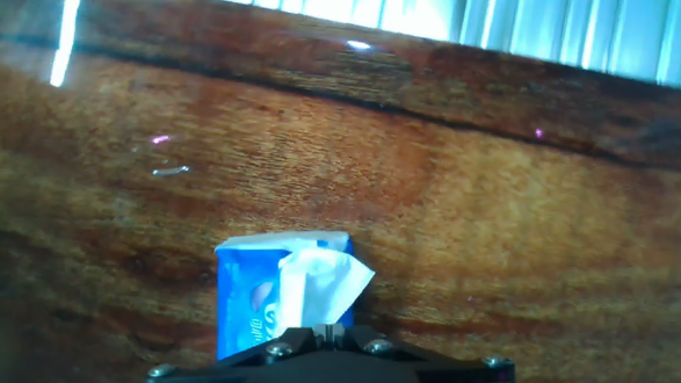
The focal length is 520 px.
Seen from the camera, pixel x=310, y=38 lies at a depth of 41.3 cm.
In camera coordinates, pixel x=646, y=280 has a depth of 40.9 cm.
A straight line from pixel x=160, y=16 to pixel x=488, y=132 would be 27.4 cm long.
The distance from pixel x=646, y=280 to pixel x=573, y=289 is 5.7 cm.
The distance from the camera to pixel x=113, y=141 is 41.3 cm.
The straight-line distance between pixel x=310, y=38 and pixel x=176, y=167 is 14.6 cm.
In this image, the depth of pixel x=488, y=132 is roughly 41.2 cm.
